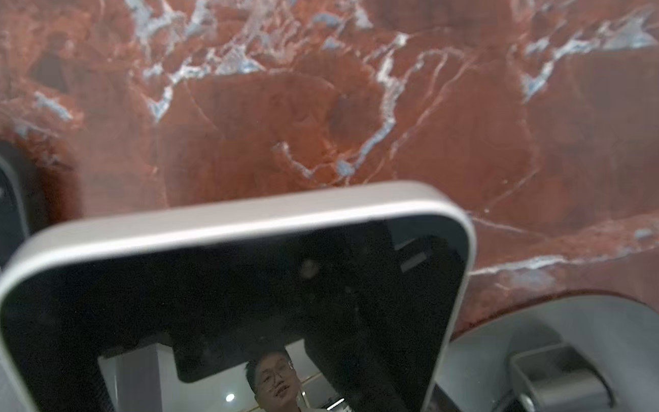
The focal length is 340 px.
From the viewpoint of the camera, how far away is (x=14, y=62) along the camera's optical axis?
0.219ft

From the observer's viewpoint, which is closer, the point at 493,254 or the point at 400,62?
the point at 400,62

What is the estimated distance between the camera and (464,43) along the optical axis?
8.3 cm

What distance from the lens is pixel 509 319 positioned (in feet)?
0.354

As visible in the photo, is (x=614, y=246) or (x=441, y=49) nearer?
(x=441, y=49)

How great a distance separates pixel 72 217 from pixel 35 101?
2.9 cm

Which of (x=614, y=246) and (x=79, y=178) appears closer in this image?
(x=79, y=178)

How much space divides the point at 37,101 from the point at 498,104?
0.366ft

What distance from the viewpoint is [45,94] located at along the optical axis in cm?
7.0

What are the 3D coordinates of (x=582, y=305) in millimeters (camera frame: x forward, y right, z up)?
(109, 67, -25)

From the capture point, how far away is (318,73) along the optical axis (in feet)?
0.261

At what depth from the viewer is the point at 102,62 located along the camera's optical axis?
0.070 m

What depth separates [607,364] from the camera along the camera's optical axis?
115mm

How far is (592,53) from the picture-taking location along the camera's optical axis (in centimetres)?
8.8

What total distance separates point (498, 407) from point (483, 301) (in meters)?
0.034

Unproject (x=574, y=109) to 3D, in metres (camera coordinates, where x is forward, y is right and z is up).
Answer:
(0.092, 0.057, 0.022)

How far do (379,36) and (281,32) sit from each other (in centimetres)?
2.2

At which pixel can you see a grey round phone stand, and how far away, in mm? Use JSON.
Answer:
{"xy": [563, 354], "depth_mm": 109}
